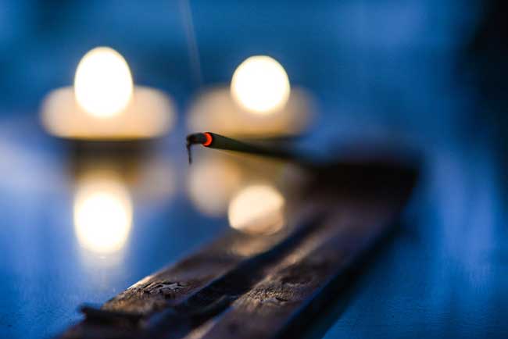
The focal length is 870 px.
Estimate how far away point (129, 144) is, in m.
0.286
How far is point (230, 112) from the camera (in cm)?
29.5
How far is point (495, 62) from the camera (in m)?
0.345
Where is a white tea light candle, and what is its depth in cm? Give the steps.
Location: (105, 103)
Endpoints: (44, 98), (173, 108)
Apparent size = √((173 − 44)² + (108 − 98)²) = 129 px
Physical size ≈ 4.0 cm
Depth = focal length × physical size / apparent size = 870 × 4.0 / 129 = 27.0 cm
